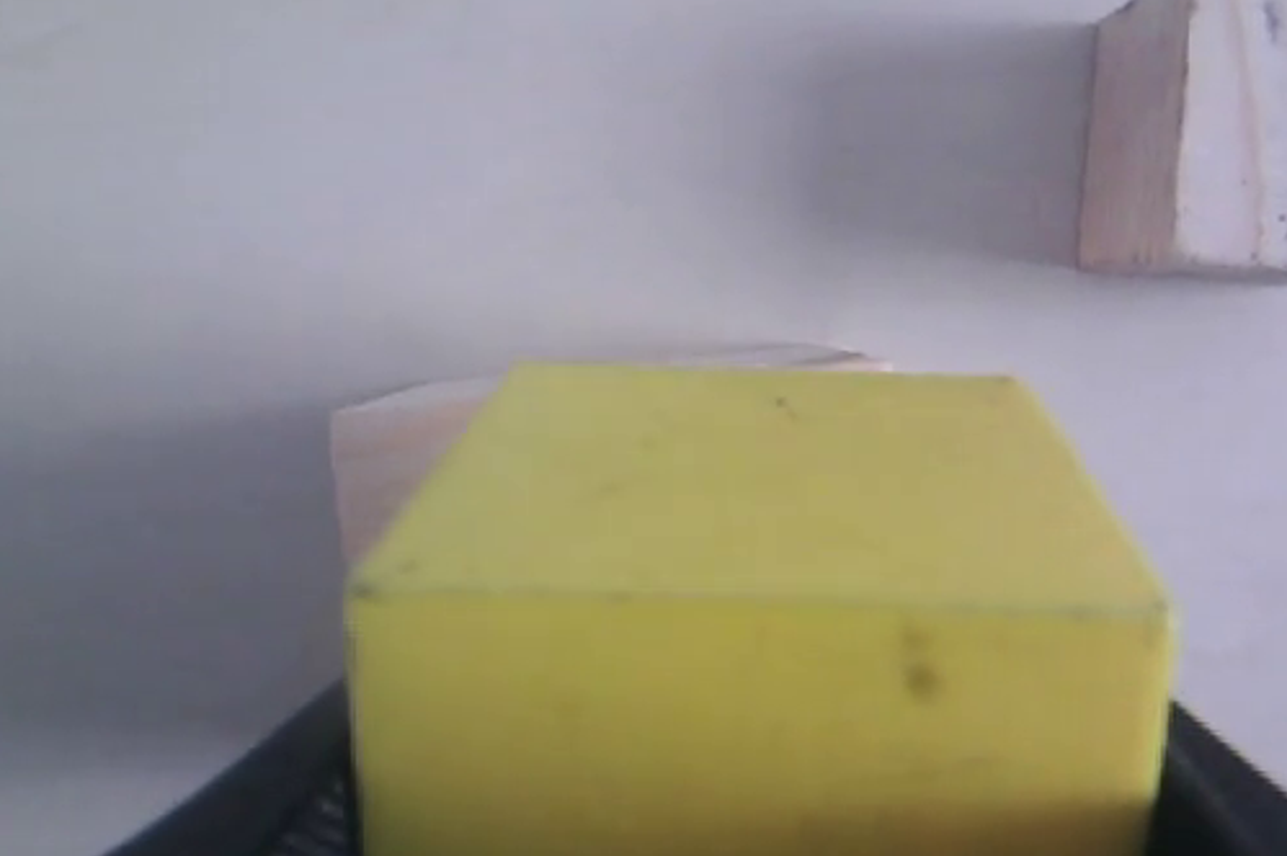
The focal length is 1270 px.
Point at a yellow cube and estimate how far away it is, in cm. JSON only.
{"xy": [764, 674], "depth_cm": 7.9}
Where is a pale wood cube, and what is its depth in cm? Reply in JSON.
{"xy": [1280, 107], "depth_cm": 21.4}
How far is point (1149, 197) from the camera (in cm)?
22.5
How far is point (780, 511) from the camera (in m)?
0.091
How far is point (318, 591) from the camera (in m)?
0.257
